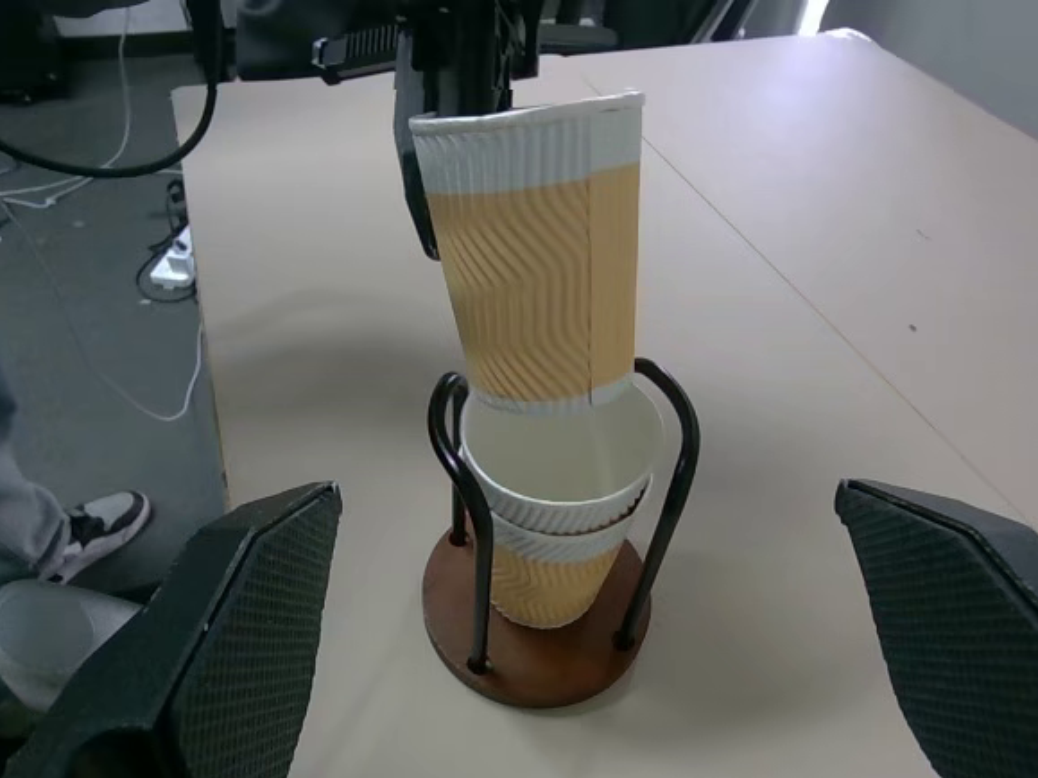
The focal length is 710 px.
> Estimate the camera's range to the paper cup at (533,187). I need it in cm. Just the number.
17.4
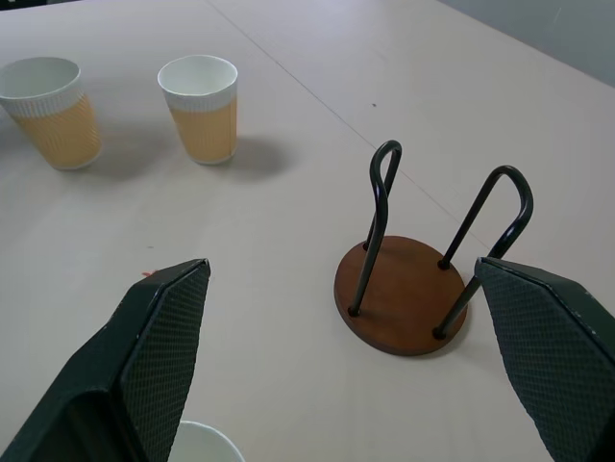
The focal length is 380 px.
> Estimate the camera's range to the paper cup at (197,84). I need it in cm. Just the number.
36.7
